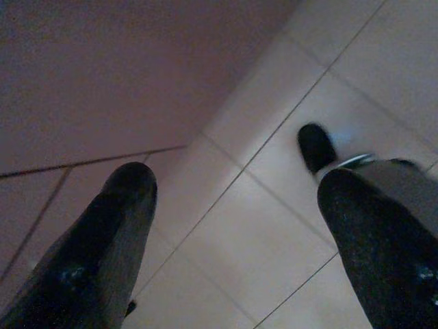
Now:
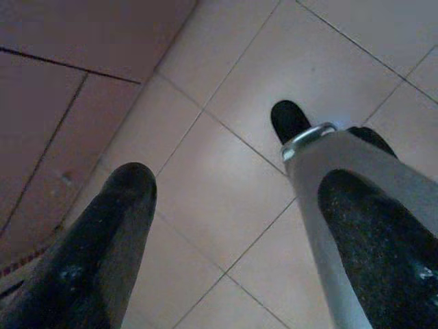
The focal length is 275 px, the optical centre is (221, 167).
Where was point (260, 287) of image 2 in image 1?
out of view
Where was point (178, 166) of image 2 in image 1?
[213, 223]
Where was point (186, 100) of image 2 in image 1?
[226, 160]
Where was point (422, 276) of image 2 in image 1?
on the gripper
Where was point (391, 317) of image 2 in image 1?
on the gripper
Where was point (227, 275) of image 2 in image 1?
out of view
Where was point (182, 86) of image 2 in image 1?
[222, 146]
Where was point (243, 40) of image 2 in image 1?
[288, 108]
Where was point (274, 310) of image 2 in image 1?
out of view
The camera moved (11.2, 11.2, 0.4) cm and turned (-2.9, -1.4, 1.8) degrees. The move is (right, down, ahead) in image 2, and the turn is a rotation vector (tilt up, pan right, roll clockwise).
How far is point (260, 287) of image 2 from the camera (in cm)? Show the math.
In image 1: out of view, so can't triangulate
Depth by eye ≈ 71.2 cm
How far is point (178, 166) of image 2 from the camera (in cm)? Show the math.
In image 1: (213, 223)
Lens distortion: small
Without the rotation = (213, 223) rotated by (2.9, 1.4, -1.8) degrees = (221, 209)
Shift in x = 221 - 178 = 43 px
Pixels from centre = 221 - 221 = 0 px
Depth = (focal length · move right - pixels from centre · move ahead) / shift = (275 · 11.2 - 0 · 0.4) / 43 = (3080 - 0) / 43 = 3080 / 43 = 71.6 cm
